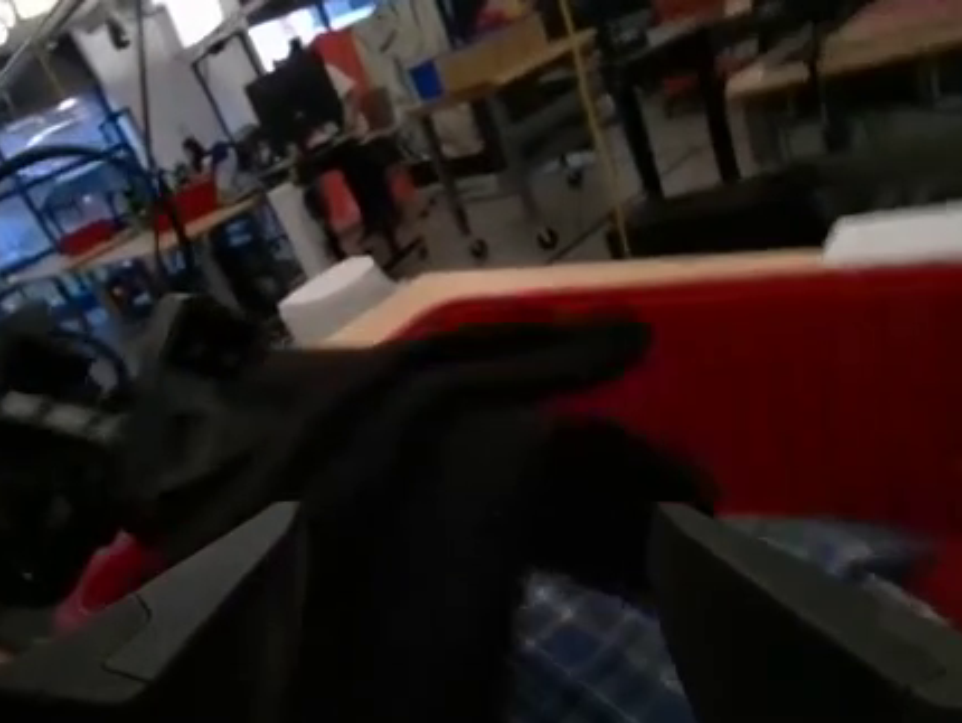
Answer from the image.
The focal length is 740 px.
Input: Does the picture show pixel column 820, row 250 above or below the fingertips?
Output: above
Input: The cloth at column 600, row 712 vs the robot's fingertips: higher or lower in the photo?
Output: lower
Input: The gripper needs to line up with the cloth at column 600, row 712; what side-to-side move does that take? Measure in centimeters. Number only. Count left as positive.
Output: -6.6
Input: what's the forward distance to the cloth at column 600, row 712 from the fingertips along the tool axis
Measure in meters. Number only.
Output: 0.146
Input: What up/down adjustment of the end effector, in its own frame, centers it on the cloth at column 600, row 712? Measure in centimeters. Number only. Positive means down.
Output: 17.0
